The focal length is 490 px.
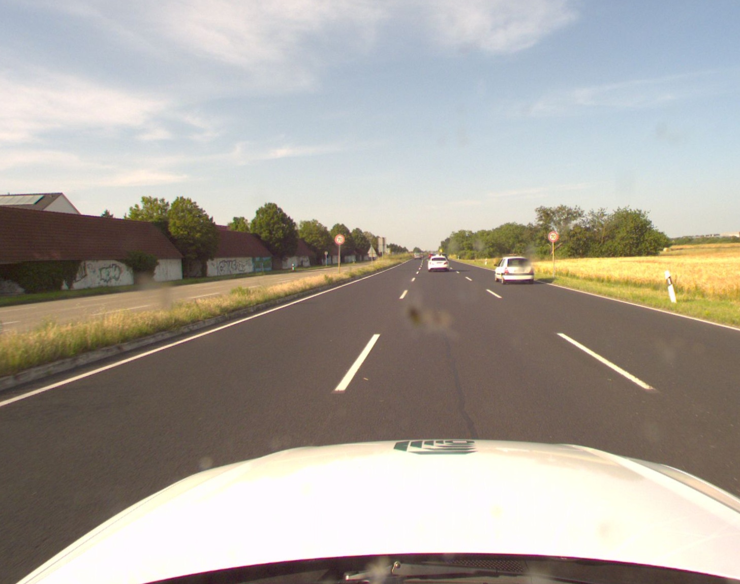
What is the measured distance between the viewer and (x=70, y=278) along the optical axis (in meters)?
41.9

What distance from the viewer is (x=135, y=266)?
162 ft

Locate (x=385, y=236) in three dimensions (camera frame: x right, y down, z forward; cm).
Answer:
(297, -869, 7807)

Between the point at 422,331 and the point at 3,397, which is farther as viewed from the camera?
the point at 422,331

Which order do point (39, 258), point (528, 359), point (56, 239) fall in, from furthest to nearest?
point (56, 239), point (39, 258), point (528, 359)

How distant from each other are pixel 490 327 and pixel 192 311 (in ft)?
21.8

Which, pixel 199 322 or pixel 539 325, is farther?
pixel 199 322

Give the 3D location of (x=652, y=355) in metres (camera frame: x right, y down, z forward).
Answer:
(4.26, 0.95, 7.01)

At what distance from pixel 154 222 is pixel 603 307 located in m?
55.0

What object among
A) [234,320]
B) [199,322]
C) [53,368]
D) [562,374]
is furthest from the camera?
[234,320]

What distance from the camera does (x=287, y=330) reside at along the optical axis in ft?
35.2

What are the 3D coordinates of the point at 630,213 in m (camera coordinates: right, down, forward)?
(38.35, -11.23, 67.39)

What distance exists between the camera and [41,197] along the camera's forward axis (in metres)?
67.3

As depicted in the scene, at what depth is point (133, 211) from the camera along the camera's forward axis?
60258 mm

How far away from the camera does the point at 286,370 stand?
274 inches

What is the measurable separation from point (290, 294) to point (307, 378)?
12.6 m

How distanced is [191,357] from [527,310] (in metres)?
8.52

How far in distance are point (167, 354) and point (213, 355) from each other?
78 centimetres

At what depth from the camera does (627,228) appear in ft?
212

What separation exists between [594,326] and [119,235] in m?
49.9

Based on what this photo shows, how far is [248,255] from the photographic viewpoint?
7718 cm

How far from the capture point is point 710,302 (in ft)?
43.7

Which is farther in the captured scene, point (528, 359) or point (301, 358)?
point (301, 358)
